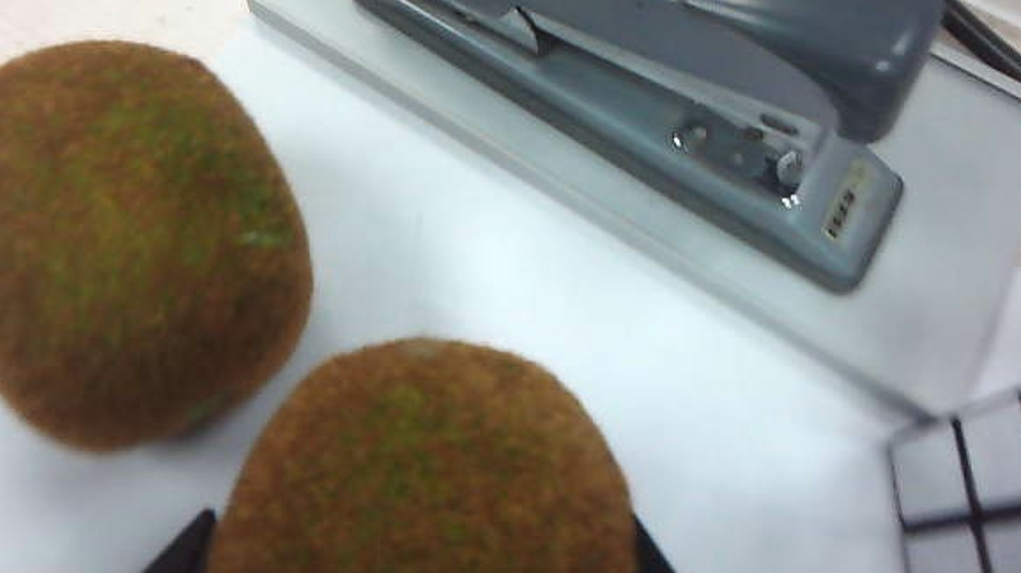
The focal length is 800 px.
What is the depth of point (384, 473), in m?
0.082
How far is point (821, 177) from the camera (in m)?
0.174
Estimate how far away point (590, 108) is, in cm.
18.0
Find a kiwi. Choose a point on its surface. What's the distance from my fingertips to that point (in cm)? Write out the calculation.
Where the fingertips would meet: pixel (414, 520), depth ≈ 9.6 cm
Kiwi: pixel (418, 496), depth ≈ 8.0 cm
Ahead = object depth - fingertip depth = 8.0 - 9.6 = -1.6 cm
Right of the fingertips ≈ 0.2 cm
Down from the fingertips ≈ -0.8 cm
Total distance = √(ahead² + right² + down²) = √((-1.6)² + 0.2² + (-0.8)²) = 1.8 cm
